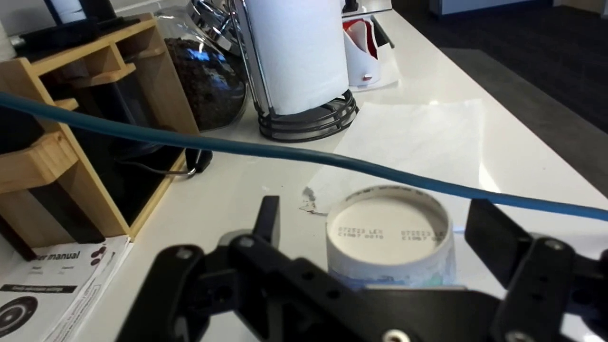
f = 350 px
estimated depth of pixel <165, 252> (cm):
10.7
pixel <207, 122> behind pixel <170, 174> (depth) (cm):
13.5
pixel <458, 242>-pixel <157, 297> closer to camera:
pixel <157, 297>
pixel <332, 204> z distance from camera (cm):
37.2
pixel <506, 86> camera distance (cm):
274.3
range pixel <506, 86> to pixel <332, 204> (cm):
291.7
